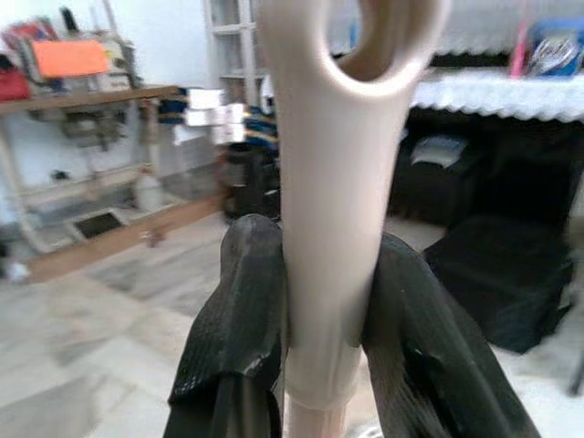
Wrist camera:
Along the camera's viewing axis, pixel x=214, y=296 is 7.1 centimetres out.
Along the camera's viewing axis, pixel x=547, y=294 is 94.8 centimetres out.
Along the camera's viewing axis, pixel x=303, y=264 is 7.3 centimetres out.
